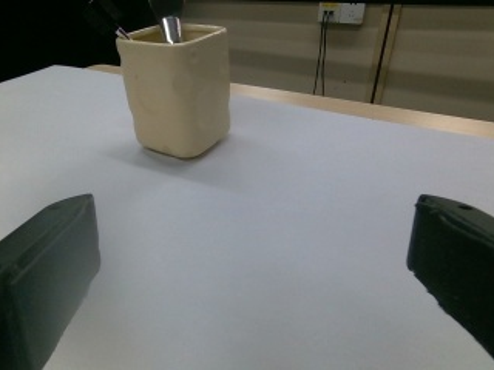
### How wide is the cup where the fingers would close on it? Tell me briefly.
Something like 9.4 cm.

